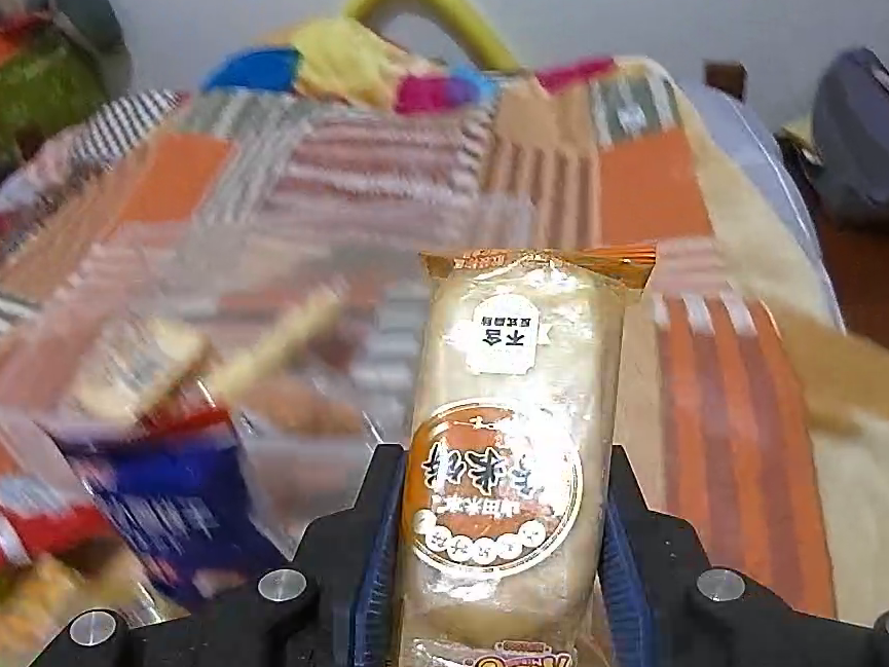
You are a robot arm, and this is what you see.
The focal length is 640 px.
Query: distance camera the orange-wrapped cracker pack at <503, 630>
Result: Maybe 8.9 centimeters.
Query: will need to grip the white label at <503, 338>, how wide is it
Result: Around 1.2 centimeters across.
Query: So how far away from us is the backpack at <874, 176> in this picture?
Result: The depth is 126.1 centimeters.
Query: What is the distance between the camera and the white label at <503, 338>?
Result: Depth: 11.5 centimeters.
